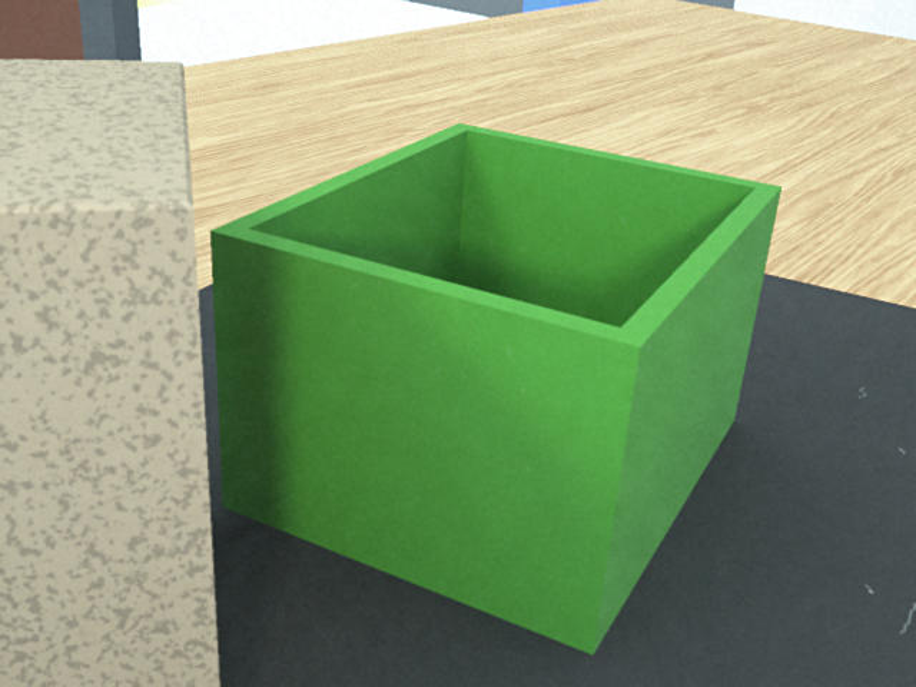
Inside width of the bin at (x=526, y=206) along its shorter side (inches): 4
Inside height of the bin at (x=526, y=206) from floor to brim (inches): 3
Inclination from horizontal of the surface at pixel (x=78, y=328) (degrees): 90
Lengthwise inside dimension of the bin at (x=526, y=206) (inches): 5
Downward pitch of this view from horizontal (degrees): 26
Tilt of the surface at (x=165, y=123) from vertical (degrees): 90
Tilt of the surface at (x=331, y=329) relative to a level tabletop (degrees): 90
